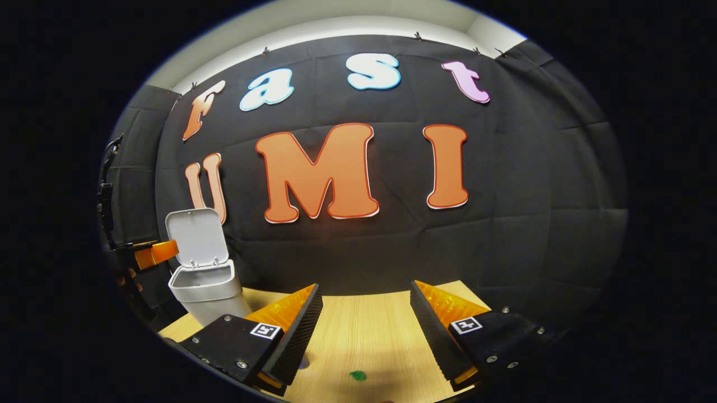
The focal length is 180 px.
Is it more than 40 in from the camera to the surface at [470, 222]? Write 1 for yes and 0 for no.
0
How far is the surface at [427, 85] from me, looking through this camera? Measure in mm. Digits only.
553
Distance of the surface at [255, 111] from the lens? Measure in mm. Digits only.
608
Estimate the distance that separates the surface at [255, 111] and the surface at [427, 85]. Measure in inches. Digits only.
30.4
